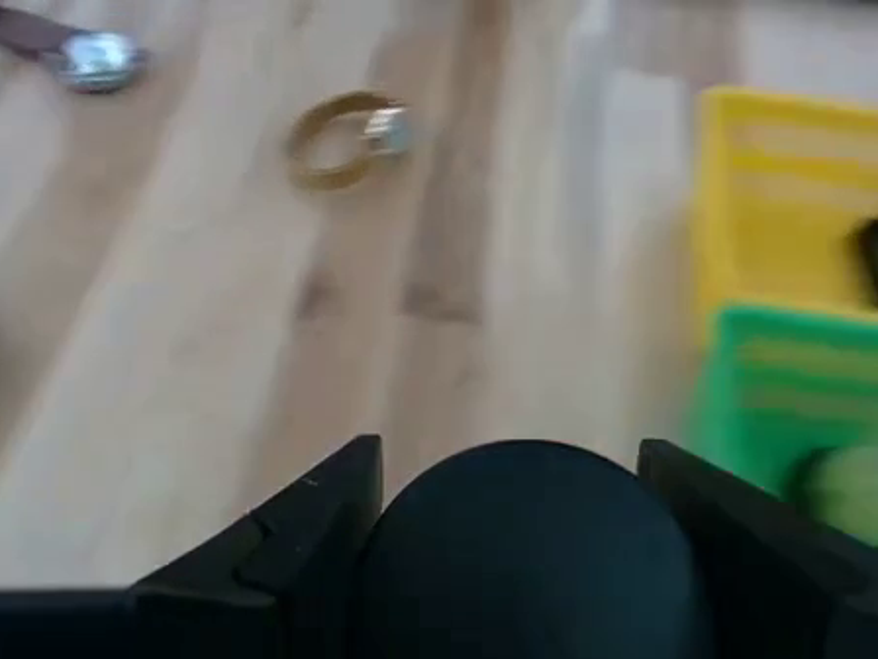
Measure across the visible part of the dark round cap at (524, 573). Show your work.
Actual size ≈ 4.0 cm
Edge pixels: (359, 573), (694, 573)
Size in the image = 694 - 359 = 335 px
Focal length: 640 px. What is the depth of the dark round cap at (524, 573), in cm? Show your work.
Depth = focal length × actual size / size in the image = 640 × 4.0 / 335 = 7.6 cm
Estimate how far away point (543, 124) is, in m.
0.338
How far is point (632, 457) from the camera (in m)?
0.251
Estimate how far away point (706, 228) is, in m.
0.261
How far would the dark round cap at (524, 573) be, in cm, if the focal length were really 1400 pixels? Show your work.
Depth = focal length × actual size / size in the image = 1400 × 4.0 / 335 = 16.7 cm
